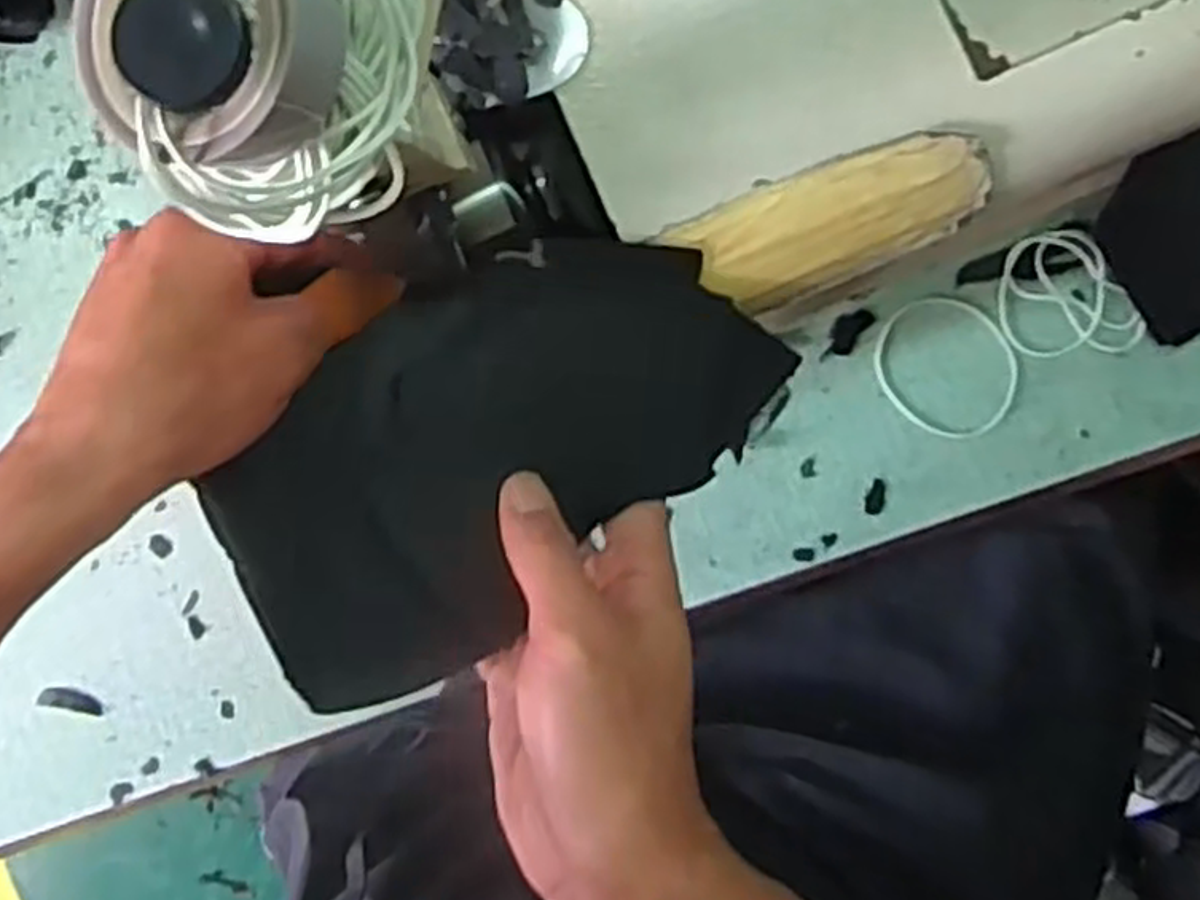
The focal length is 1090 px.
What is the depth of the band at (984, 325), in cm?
51.1
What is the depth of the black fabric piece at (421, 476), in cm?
37.3
